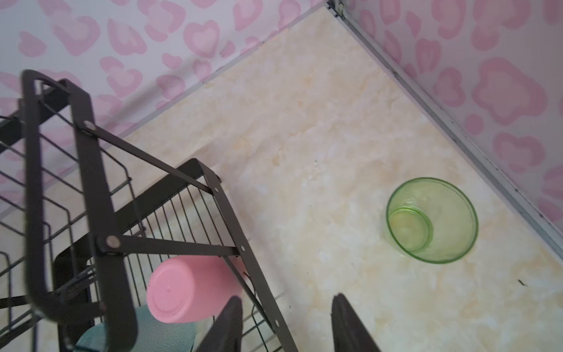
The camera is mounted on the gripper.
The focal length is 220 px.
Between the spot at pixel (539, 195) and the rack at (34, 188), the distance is 20.9 in.
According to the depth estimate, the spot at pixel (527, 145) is 11.6 in from the camera.
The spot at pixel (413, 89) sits 16.7 in from the camera.
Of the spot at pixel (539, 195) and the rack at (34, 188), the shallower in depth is the rack at (34, 188).
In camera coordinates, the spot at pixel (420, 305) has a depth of 10.9 in.
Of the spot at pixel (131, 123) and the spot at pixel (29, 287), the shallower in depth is the spot at pixel (29, 287).
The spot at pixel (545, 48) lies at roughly 9.2 in from the camera.
